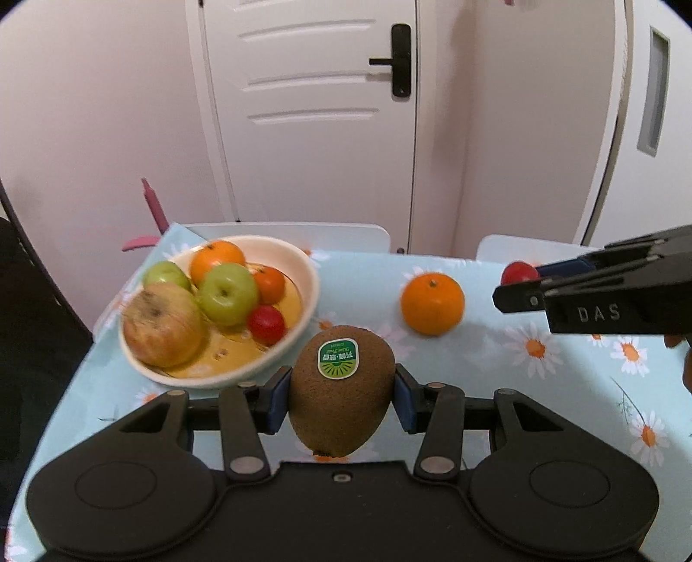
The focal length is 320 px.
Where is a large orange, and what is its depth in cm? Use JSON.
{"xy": [432, 302], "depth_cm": 26.3}
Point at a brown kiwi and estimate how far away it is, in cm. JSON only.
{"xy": [341, 389], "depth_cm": 12.6}
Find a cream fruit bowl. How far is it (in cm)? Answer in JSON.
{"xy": [299, 259], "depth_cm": 32.5}
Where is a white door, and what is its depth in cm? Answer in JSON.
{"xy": [312, 108], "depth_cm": 102.9}
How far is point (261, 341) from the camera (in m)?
0.270
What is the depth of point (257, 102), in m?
1.029
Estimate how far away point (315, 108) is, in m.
1.029
